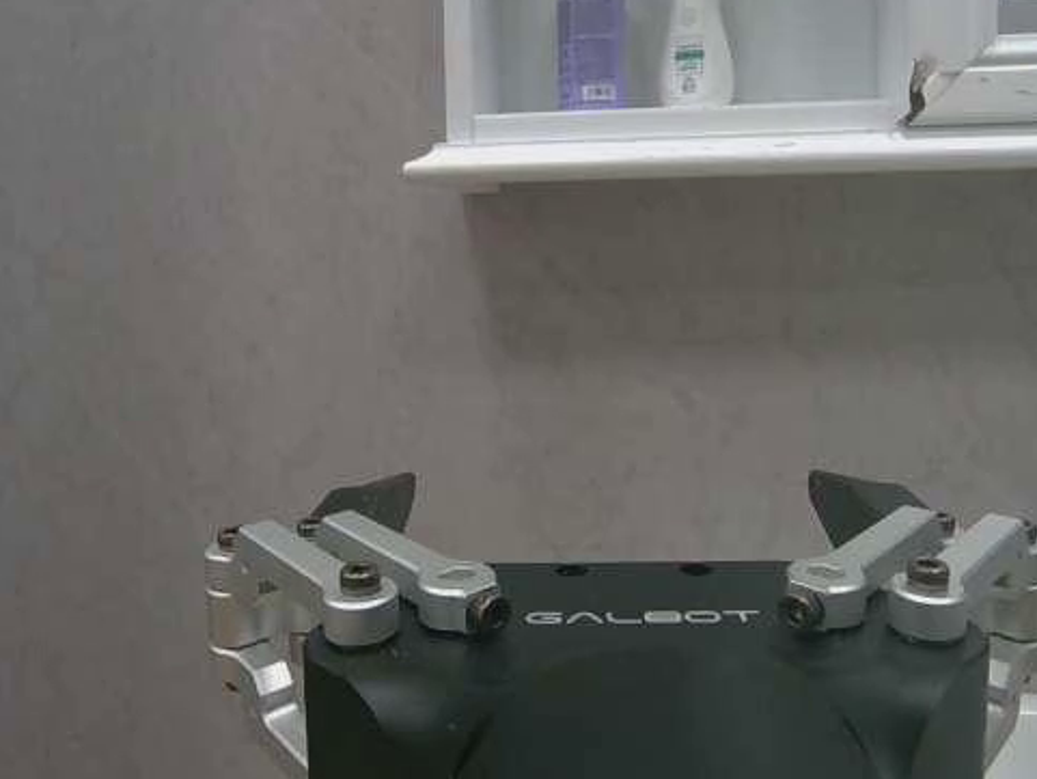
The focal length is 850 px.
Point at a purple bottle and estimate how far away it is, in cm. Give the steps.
Position in the image: (591, 20)
Edge pixels: (557, 19), (624, 19)
Apparent span = 624 - 557 = 67 px
Real span ≈ 4.4 cm
Depth = focal length · real span / apparent span = 850 · 4.4 / 67 = 55.8 cm
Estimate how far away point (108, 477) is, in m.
0.673
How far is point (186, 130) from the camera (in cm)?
65.5
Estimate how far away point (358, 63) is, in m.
0.639
